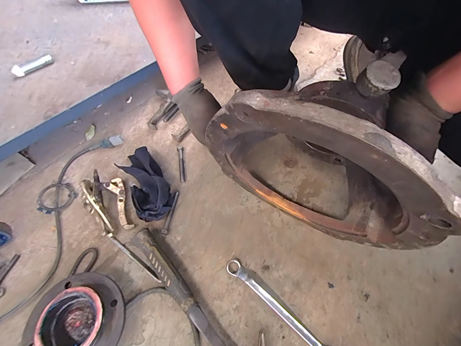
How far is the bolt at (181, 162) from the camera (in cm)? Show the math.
Opposite edges: (180, 146), (182, 183)
Physical size ≈ 9.1 cm
Size in the image = √((182 − 180)² + (183 − 146)²) = 37 px
Focal length ≈ 230 px
Distance from the camera = focal length × physical size / size in the image = 230 × 9.1 / 37 = 56.6 cm
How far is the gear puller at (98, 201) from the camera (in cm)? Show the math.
Opposite edges: (94, 169), (114, 232)
Physical size ≈ 13.8 cm
Size in the image = √((114 − 94)² + (232 − 169)²) = 66 px
Distance from the camera = focal length × physical size / size in the image = 230 × 13.8 / 66 = 48.1 cm
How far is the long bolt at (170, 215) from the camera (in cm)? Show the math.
Opposite edges: (176, 191), (163, 235)
Physical size ≈ 10.0 cm
Size in the image = √((176 − 163)² + (235 − 191)²) = 46 px
Distance from the camera = focal length × physical size / size in the image = 230 × 10.0 / 46 = 50.0 cm
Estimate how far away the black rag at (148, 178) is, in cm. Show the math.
Opposite edges: (134, 150), (163, 217)
Physical size ≈ 16.3 cm
Size in the image = √((163 − 134)² + (217 − 150)²) = 73 px
Distance from the camera = focal length × physical size / size in the image = 230 × 16.3 / 73 = 51.4 cm
